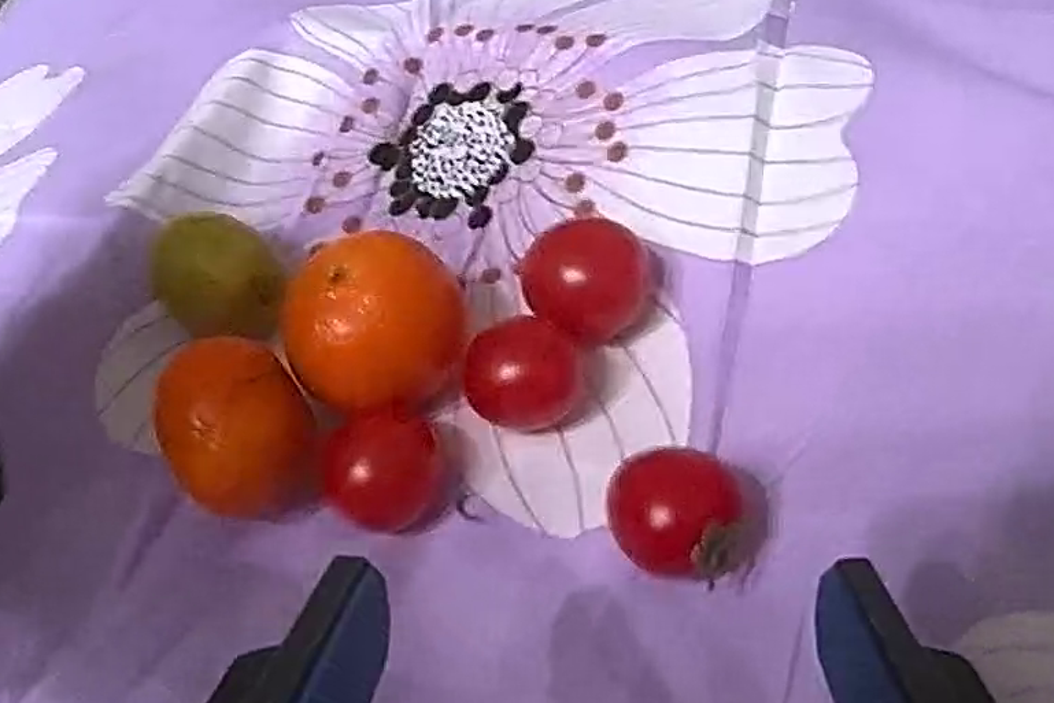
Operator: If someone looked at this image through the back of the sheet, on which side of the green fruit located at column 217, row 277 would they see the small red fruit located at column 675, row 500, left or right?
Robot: Left
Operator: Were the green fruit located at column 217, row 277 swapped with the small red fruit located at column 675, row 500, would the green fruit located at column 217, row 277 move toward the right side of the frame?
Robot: Yes
